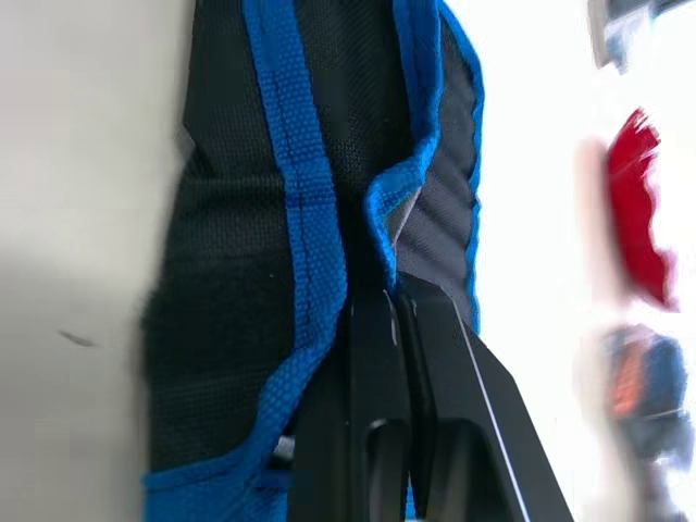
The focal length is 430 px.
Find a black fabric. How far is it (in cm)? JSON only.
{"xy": [225, 280], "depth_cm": 9.1}
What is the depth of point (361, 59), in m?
0.12
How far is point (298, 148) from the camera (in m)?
0.10
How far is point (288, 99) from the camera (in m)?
0.10
